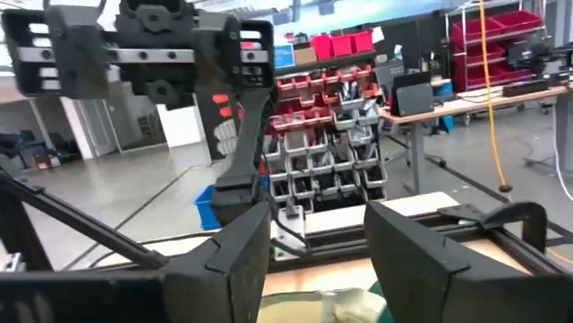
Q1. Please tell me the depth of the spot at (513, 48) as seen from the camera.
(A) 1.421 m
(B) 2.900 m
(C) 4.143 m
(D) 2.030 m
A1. (C) 4.143 m

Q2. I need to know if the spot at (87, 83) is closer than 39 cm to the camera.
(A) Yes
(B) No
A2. (A) Yes

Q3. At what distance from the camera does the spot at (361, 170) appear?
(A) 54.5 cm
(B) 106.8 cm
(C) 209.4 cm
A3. (C) 209.4 cm

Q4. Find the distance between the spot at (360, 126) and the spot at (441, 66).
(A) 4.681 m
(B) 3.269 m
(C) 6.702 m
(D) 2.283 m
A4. (B) 3.269 m

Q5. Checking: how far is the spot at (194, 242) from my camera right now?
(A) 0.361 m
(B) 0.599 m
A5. (B) 0.599 m

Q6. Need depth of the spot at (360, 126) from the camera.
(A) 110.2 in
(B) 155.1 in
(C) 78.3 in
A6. (C) 78.3 in

